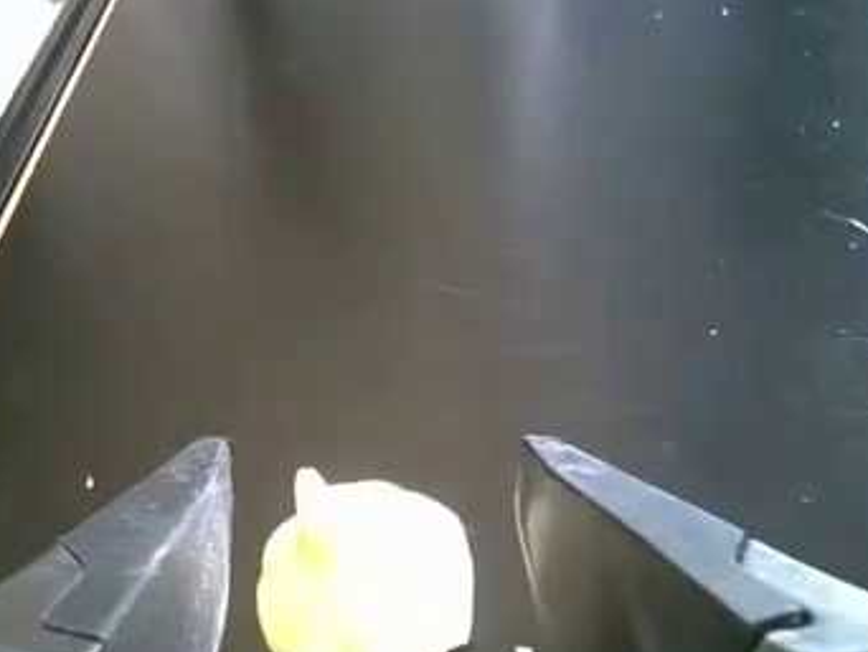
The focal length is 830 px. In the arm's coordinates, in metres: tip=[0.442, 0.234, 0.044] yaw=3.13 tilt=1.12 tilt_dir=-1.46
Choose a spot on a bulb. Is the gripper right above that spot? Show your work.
Bulb: at (364, 579)
Going straight down, the gripper lands at: (437, 600)
Offset right in the picture ≈ -0.011 m
Offset up in the picture ≈ 0.003 m
Picture right, in the arm's axes = (cos(yaw), sin(yaw)) = (cos(3.13), sin(3.13)) = (-1.000, 0.012)
Picture up, in the arm's axes = (-sin(yaw), cos(yaw)) = (-0.012, -1.000)
Move = offset right × picture right + offset up × picture up = -0.011 × (-1.000, 0.012) + 0.003 × (-0.012, -1.000) = (0.011, -0.003) m
Goal = tip + move = (0.442, 0.234) + (0.011, -0.003) = (0.453, 0.231) m
Length of the move = √(0.011² + (-0.003)²) = 0.011 m
Lined up (within 0.02 m)? 0.011 < 0.02, so yes
